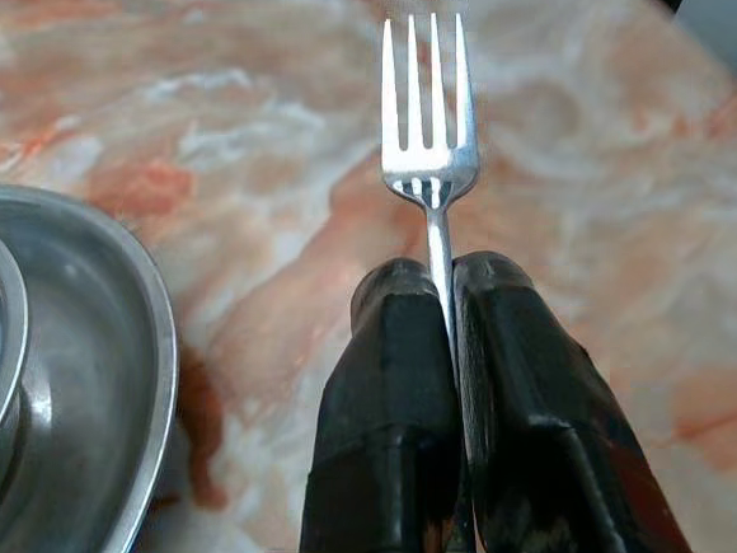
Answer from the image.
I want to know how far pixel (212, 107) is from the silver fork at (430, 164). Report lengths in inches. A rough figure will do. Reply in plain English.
approx 8 in
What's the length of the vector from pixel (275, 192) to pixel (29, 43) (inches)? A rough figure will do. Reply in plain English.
9 in
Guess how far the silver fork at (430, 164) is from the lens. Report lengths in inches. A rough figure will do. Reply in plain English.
5 in from the camera.
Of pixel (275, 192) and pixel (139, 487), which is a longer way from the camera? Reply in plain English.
Pixel (275, 192) sits farther back.
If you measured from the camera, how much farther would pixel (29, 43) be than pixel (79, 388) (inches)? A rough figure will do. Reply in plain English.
Pixel (29, 43) sits 6 in further back.
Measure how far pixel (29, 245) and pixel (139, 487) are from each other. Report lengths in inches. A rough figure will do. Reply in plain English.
It's about 5 in.
